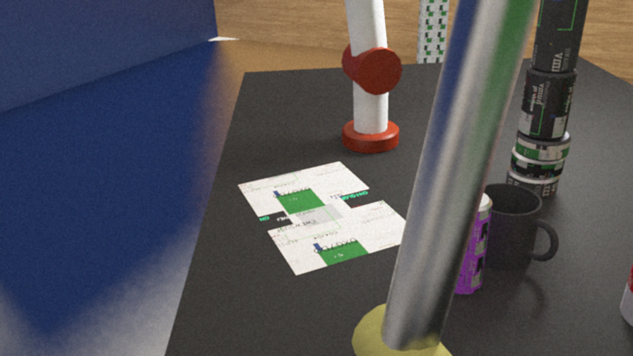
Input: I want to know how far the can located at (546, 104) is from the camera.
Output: 82.5 cm.
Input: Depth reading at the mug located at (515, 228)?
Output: 69.7 cm.
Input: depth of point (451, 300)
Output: 36.2 cm.
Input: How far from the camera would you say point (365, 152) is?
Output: 107.6 cm.
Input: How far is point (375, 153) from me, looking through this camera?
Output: 107.9 cm.
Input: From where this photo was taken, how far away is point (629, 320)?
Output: 63.0 cm.
